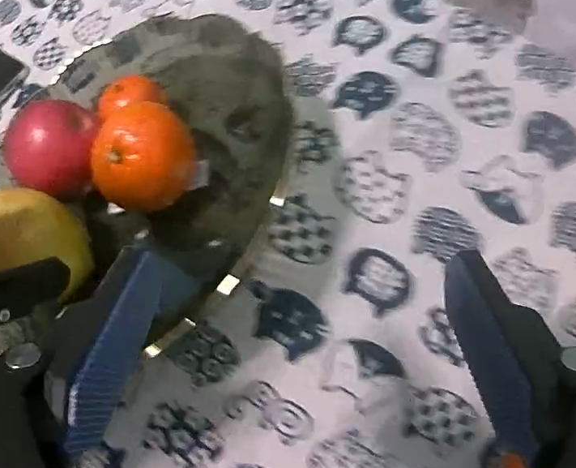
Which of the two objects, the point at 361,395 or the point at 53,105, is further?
the point at 53,105

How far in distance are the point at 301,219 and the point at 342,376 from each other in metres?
0.090

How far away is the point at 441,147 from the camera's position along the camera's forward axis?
285 millimetres

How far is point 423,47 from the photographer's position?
0.962 ft

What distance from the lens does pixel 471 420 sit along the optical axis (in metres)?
0.249

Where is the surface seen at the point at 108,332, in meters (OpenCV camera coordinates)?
(-0.035, 0.021, 0.093)

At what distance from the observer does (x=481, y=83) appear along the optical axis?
291 millimetres

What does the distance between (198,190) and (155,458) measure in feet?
0.541

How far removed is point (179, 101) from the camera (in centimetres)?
35.0

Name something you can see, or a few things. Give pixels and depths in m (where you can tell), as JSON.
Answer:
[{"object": "dark glass plate", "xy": [230, 84]}, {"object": "yellow pear", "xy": [27, 235], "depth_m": 0.261}, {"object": "red apple", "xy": [49, 146], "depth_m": 0.283}]

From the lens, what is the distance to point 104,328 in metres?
0.092

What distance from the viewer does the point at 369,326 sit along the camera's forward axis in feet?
0.876

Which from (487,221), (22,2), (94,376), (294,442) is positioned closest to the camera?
(94,376)

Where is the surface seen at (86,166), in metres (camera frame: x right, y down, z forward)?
(-0.128, -0.039, 0.297)

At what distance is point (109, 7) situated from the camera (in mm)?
408

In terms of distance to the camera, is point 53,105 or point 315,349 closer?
point 315,349

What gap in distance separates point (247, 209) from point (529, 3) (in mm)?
750

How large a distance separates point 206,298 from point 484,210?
165 millimetres
